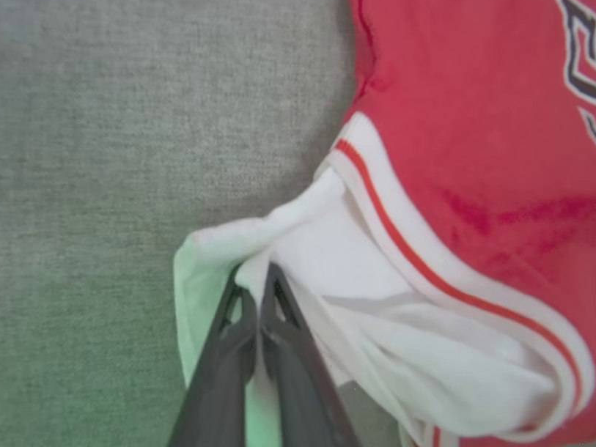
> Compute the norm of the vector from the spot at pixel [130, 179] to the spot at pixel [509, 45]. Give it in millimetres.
150 mm
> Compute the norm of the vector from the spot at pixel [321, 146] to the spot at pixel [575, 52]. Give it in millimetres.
124 mm
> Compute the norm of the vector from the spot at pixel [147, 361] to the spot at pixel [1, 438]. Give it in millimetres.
50 mm
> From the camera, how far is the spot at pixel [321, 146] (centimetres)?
12.4 cm
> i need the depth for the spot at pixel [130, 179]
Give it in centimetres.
10.8 cm
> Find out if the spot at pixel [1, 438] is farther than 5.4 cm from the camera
yep
